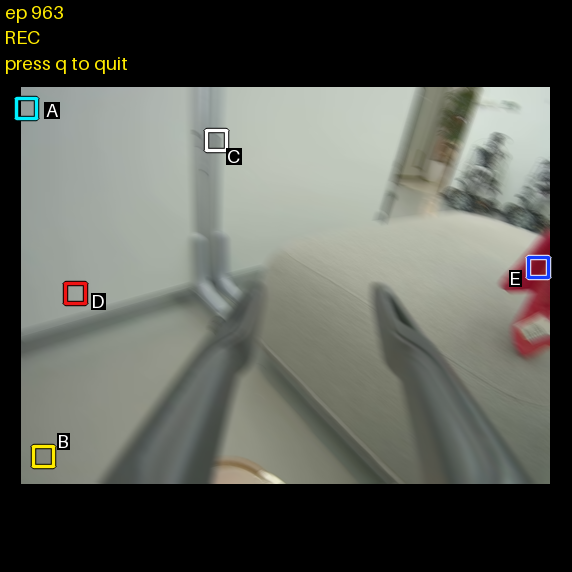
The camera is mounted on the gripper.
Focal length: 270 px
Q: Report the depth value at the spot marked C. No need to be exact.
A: The camera sees the spot marked C at a depth of 690 millimetres.
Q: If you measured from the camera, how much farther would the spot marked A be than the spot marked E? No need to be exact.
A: The camera's distance to the spot marked A is greater than its distance to the spot marked E by 160 millimetres.
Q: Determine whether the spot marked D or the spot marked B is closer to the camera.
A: Of the spot marked D and the spot marked B, the lower depth value goes to the spot marked B.
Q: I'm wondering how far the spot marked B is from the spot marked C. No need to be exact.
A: The straight-line distance between the spot marked C and the spot marked B is 740 millimetres.
